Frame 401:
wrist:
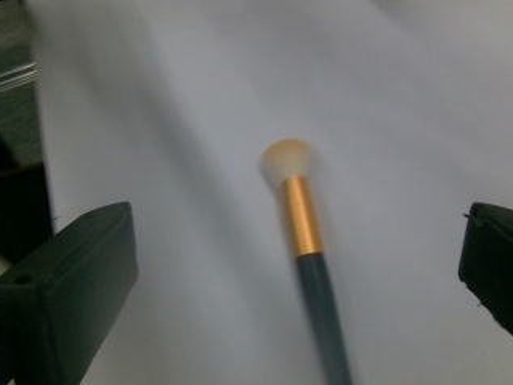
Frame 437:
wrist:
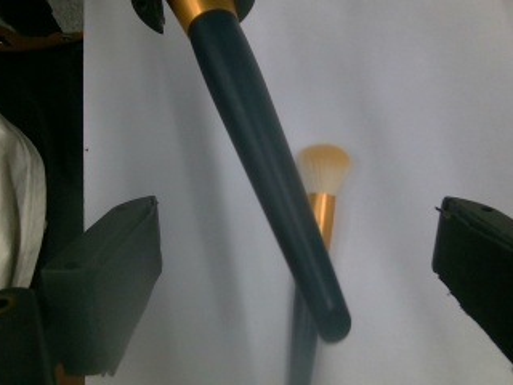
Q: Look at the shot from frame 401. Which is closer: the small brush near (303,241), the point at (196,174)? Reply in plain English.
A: Should be the small brush near (303,241).
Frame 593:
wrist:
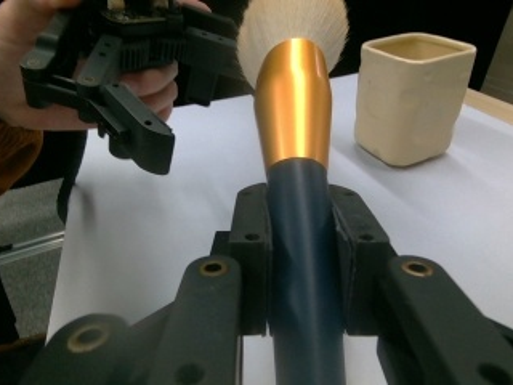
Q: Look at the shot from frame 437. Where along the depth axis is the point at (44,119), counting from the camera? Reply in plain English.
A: Roughly 32.8 cm from the viewpoint.
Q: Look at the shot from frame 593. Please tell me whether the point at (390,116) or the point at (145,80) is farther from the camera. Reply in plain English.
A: It would be the point at (390,116).
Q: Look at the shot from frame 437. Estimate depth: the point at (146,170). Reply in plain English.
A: Its depth is about 22.7 cm.
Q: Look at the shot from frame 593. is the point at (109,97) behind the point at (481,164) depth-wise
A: no
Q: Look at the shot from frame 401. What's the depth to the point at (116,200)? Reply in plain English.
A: About 23.3 cm from the camera.
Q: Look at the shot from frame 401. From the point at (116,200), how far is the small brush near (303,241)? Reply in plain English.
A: Estimated: 12.7 cm.
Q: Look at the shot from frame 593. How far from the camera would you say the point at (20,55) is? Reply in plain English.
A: The camera is 20.3 cm from the point at (20,55).
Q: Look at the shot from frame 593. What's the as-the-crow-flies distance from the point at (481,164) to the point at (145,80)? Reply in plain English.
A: Approximately 32.5 cm.
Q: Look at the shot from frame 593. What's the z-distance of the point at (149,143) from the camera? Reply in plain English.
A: Depth: 14.2 cm.
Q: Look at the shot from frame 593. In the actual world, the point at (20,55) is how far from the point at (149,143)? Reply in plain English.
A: They're about 12.7 cm apart.
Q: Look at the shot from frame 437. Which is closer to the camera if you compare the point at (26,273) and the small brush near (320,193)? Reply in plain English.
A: the small brush near (320,193)
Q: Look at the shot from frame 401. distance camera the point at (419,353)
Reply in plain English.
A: 17.9 cm or so.
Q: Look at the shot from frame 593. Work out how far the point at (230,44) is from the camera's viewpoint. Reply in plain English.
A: The camera is 20.9 cm from the point at (230,44).
